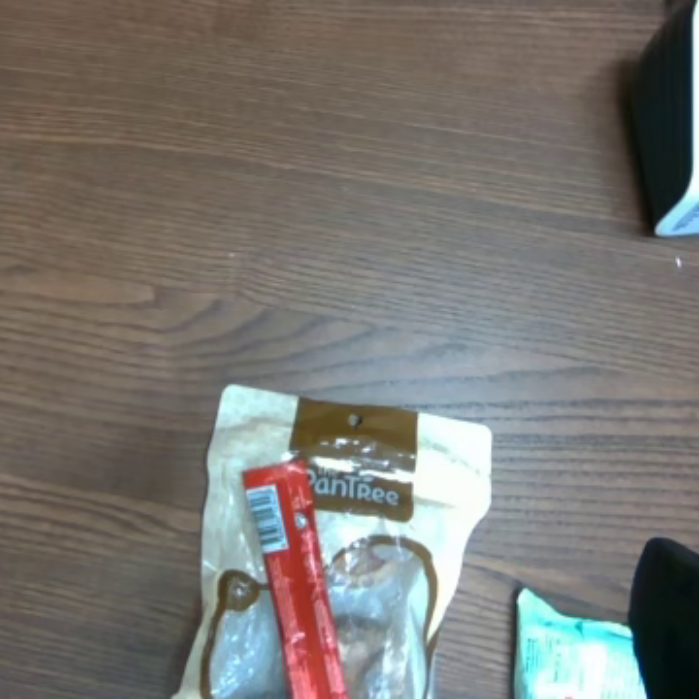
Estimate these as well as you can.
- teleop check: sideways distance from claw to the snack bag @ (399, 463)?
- Right by 5.8cm.
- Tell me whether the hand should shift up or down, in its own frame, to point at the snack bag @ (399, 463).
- Down.
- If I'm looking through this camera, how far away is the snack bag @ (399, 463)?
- 34.2cm.
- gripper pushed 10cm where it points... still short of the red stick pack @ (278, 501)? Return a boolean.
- True
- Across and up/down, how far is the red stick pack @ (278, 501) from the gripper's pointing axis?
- Left by 0.7cm and down by 13.9cm.
